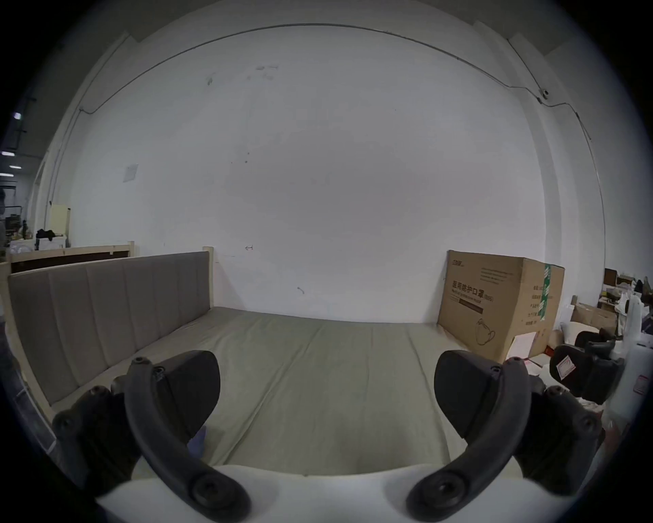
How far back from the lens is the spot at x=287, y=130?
1036 mm
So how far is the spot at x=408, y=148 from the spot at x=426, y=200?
364 mm
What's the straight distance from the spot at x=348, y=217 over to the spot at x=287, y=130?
693 mm
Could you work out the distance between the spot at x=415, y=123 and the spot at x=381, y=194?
627 mm
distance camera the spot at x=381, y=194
1076 mm
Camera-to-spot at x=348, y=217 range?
1090 mm
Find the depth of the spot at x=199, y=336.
705 mm
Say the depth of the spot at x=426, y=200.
1075 mm
